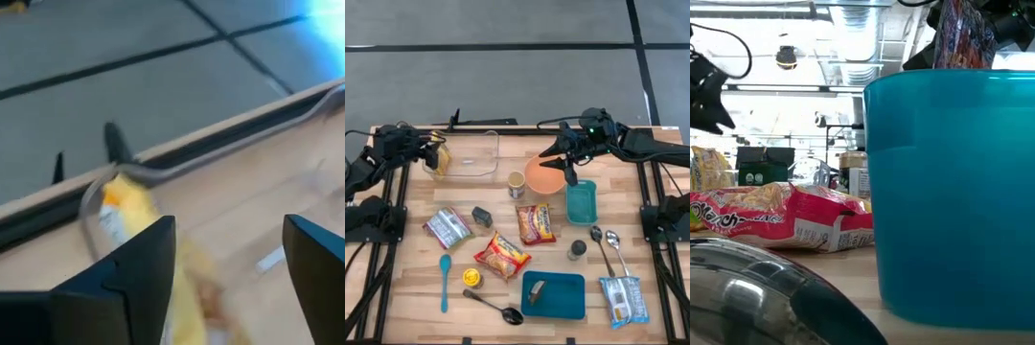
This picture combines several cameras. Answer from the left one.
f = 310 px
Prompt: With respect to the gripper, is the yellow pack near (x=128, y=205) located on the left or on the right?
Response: Left.

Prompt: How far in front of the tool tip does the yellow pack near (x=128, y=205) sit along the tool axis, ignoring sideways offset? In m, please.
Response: 0.056 m.

